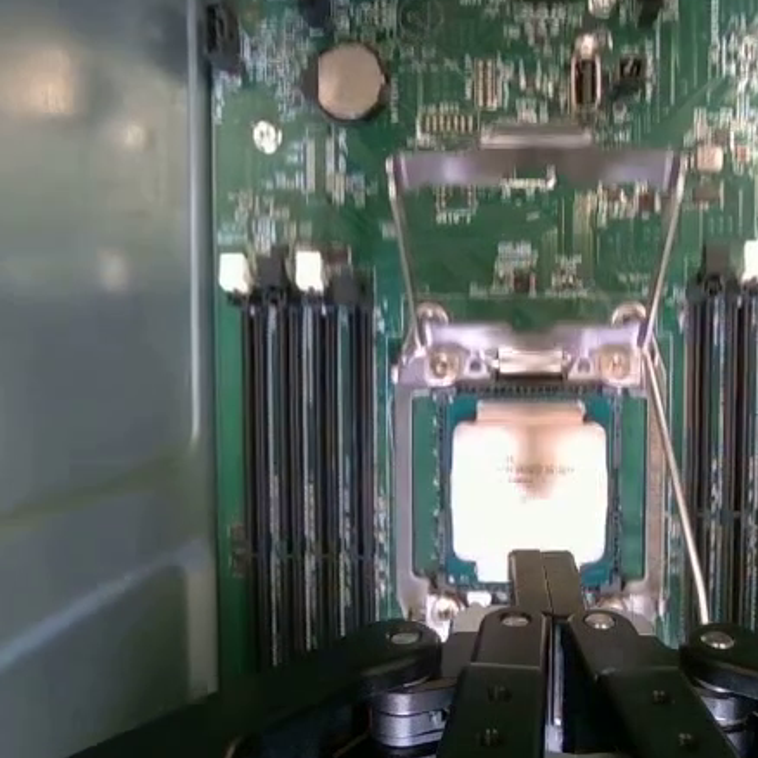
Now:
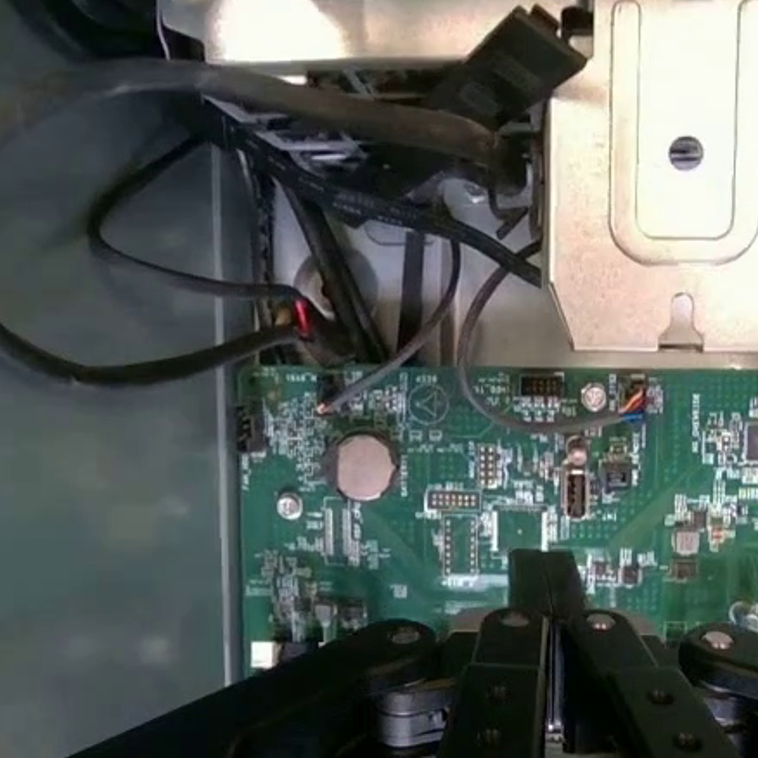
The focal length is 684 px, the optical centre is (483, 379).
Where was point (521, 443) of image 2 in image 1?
[523, 57]
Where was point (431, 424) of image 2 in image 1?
[424, 39]
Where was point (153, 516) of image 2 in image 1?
[106, 41]
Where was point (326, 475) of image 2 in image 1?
[307, 89]
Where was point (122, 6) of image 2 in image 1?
out of view
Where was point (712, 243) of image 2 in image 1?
out of view
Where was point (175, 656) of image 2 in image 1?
[131, 235]
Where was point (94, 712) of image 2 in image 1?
[23, 175]
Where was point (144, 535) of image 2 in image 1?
[94, 47]
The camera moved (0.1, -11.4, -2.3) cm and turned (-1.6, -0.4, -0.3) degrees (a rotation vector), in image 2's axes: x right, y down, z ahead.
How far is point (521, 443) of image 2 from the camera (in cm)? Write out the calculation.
In image 1: (523, 57)
Lens distortion: small
With the camera's turn undone = (523, 57) rotated by (1.6, 0.4, 0.3) degrees = (530, 33)
Disparity in y = 33 - 443 = -410 px
Pixels from centre = 33 - 379 = -346 px
Depth = (focal length * move down - pixels from centre * move ahead) / disparity = (684 * (-11.4) - (-346) * (-2.3)) / (-410) = (-7797.6 - 795.8) / (-410) = -8593.4 / (-410) = 21.0 cm
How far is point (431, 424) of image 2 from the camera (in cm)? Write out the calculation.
In image 1: (424, 39)
Lens distortion: small
With the camera's turn undone = (424, 39) rotated by (1.6, 0.4, 0.3) degrees = (430, 15)
Disparity in y = 15 - 424 = -409 px
Pixels from centre = 15 - 379 = -364 px
Depth = (focal length * move down - pixels from centre * move ahead) / disparity = (684 * (-11.4) - (-364) * (-2.3)) / (-409) = (-7797.6 - 837.2) / (-409) = -8634.8 / (-409) = 21.1 cm
